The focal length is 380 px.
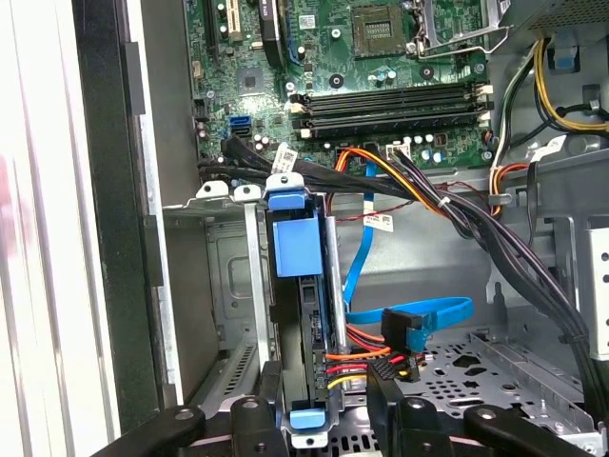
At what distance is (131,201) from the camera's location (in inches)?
6.33

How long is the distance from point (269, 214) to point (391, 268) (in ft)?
0.615

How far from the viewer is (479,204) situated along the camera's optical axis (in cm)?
32.0

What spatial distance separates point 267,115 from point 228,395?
0.705 ft

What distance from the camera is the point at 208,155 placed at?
12.32 inches

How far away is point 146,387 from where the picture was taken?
0.536 ft

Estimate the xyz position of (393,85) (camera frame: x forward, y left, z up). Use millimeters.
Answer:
(313, -76, 123)

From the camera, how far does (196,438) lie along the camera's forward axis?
10.3cm

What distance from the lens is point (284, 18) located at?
27.2cm

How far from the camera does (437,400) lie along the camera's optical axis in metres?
0.232

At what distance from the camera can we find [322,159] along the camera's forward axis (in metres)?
0.315

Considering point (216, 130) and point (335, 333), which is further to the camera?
point (216, 130)

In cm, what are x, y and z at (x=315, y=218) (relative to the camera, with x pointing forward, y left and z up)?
(17.7, -0.6, 0.7)

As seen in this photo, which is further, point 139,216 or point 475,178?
point 475,178

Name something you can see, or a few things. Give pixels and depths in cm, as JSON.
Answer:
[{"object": "drive cage", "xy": [214, 285], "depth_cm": 33.3}, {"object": "disk", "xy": [304, 285], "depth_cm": 18.2}]

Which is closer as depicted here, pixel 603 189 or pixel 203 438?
pixel 203 438

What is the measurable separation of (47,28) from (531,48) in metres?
0.421

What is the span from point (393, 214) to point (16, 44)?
14.63 inches
